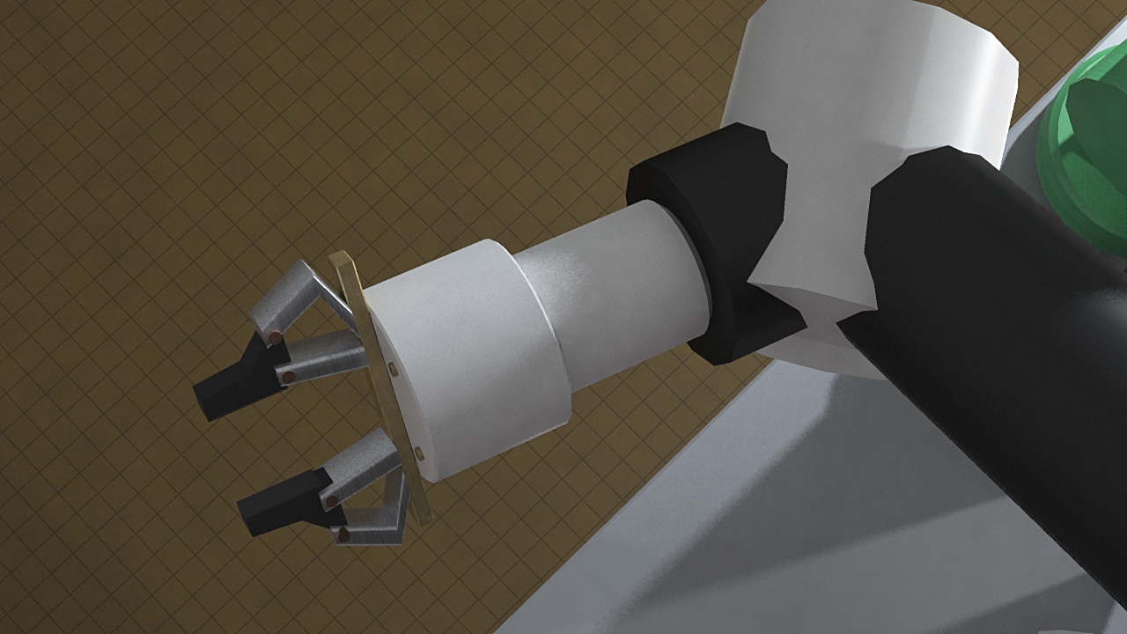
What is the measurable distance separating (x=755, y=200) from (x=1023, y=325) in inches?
3.99

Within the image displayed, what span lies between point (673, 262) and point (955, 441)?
0.109 m

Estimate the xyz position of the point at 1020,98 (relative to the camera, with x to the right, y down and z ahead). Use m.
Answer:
(0.462, -0.221, 1.911)

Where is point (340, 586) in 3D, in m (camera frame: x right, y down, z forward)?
(-0.211, 0.255, 1.789)

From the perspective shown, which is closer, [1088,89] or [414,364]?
[414,364]

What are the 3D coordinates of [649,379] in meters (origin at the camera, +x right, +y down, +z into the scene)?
(0.084, 0.060, 1.839)

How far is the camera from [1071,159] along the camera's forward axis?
3.226 feet

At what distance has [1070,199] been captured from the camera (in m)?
0.983

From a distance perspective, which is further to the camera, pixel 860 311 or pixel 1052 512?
pixel 860 311

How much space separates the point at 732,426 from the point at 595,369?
362 millimetres

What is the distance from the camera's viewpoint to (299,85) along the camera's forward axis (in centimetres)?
191.5

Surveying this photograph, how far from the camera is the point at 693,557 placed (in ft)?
3.172

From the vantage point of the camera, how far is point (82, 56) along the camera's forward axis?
75.72 inches

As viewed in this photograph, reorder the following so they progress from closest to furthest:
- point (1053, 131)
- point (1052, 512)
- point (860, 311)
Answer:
1. point (1052, 512)
2. point (860, 311)
3. point (1053, 131)

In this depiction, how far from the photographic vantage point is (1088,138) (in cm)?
94.3

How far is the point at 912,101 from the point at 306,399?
1265 millimetres

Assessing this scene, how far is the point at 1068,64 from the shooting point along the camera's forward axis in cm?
192.0

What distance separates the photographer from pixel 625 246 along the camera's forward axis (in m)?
0.631

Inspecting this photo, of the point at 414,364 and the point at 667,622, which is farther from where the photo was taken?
the point at 667,622

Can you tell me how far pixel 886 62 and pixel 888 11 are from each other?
0.019 metres

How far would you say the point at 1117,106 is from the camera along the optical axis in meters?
0.896

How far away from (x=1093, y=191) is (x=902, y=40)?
14.84 inches

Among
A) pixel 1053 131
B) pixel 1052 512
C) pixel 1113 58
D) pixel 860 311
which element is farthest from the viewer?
pixel 1053 131
